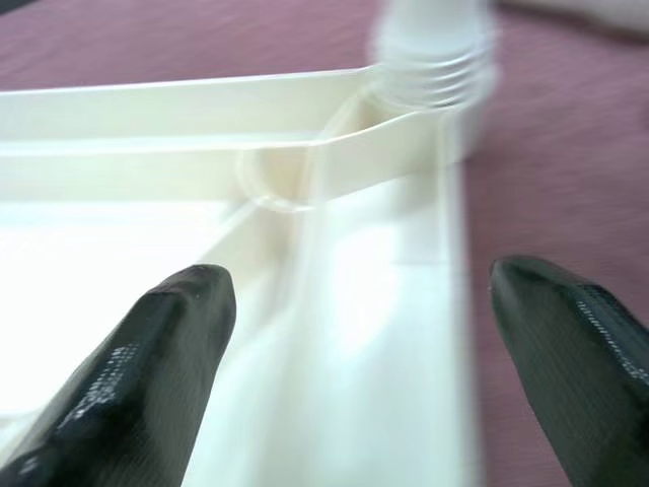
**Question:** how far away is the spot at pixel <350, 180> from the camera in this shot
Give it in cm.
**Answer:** In this image, the depth of the spot at pixel <350, 180> is roughly 20.2cm.

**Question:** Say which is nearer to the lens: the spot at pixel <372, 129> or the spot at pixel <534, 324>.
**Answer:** Of the two, the spot at pixel <372, 129> and the spot at pixel <534, 324>, the one nearest the camera is the spot at pixel <534, 324>.

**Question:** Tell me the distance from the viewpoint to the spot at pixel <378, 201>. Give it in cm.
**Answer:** Seen from the camera, the spot at pixel <378, 201> lies at a depth of 20.0cm.

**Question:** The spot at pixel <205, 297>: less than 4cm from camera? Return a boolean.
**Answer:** false

